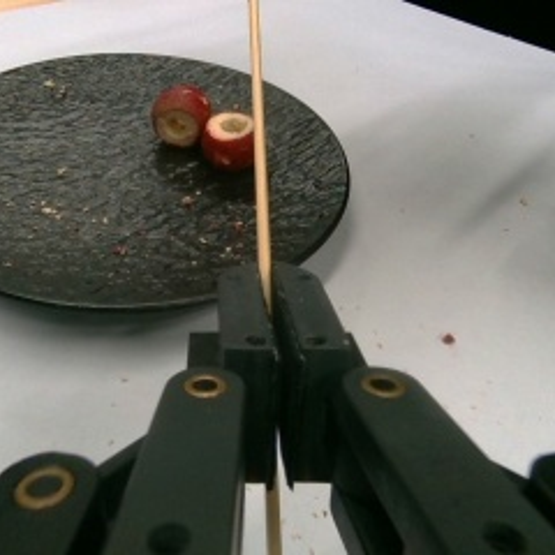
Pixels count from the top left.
- Looking at the gripper camera image, is the red fruit at 181,109 narrower than 7 centimeters?
[A] Yes
[B] No
- A
- The plate at 84,218 stays where it is. Does the red fruit at 181,109 need to be moved left or right to reach it?
[A] left
[B] right
- A
- quick one: in the image, would the red fruit at 181,109 go down or up to get to the plate at 84,218?
[A] down
[B] up
- A
